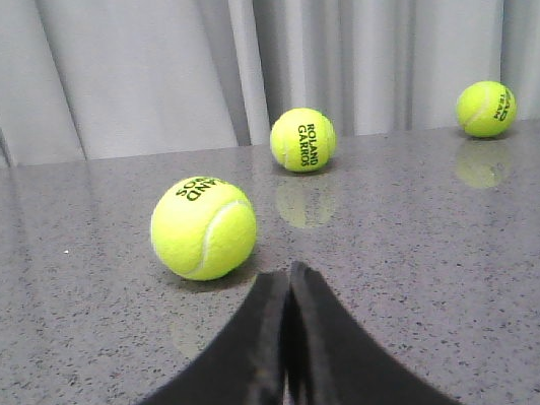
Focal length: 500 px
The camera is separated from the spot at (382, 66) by 24.8 in.
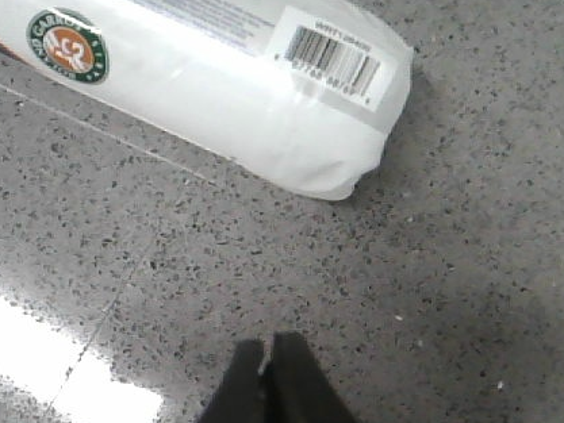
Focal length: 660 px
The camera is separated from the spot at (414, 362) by 11.5 in.
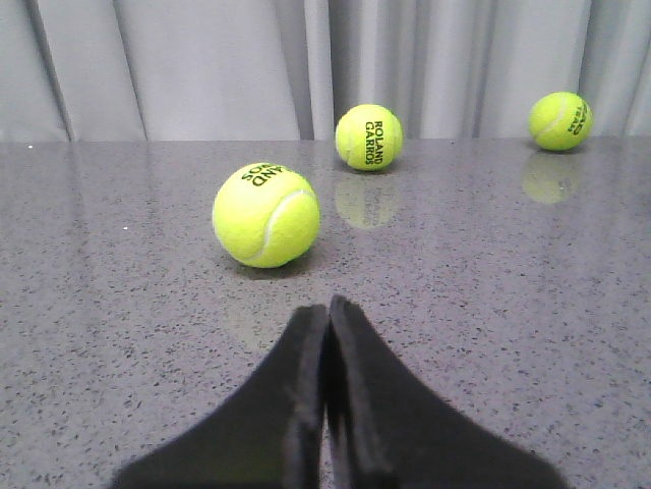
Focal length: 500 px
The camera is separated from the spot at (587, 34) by 24.1 in.
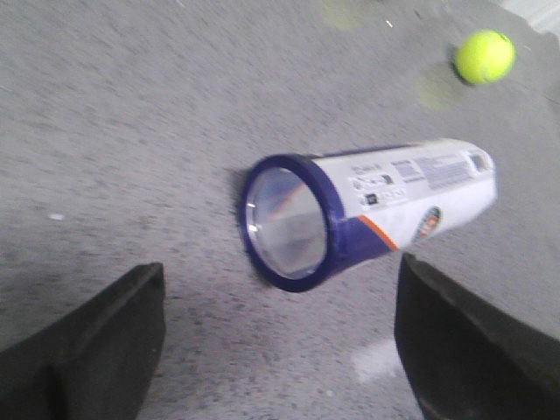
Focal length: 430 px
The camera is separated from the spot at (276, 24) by 14.9 in.
